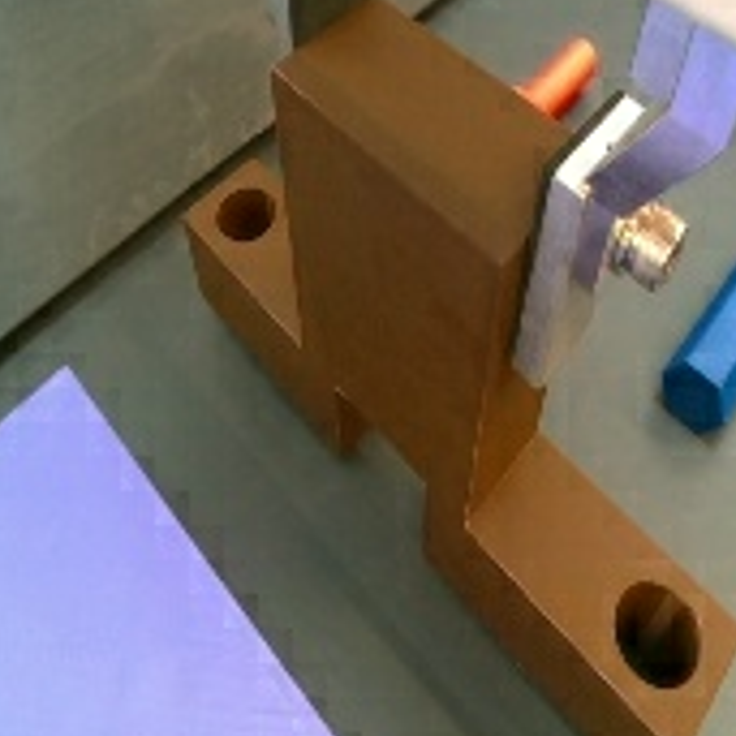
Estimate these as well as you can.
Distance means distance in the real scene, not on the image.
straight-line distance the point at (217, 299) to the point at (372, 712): 0.128 metres
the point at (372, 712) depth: 0.179 metres
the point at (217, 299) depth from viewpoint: 0.252 metres
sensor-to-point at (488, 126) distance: 0.143 metres
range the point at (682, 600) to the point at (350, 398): 0.100 metres
